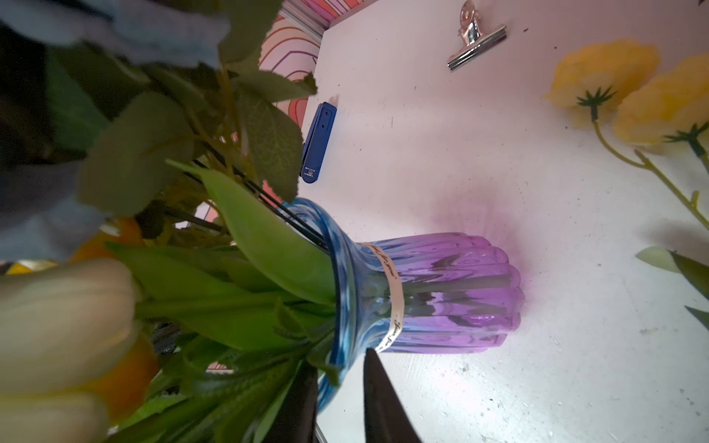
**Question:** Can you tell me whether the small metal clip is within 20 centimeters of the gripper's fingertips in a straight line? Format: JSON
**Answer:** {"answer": false}

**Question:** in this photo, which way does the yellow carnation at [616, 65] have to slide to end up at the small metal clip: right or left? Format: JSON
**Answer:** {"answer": "left"}

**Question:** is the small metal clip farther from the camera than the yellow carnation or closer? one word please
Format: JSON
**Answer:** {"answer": "farther"}

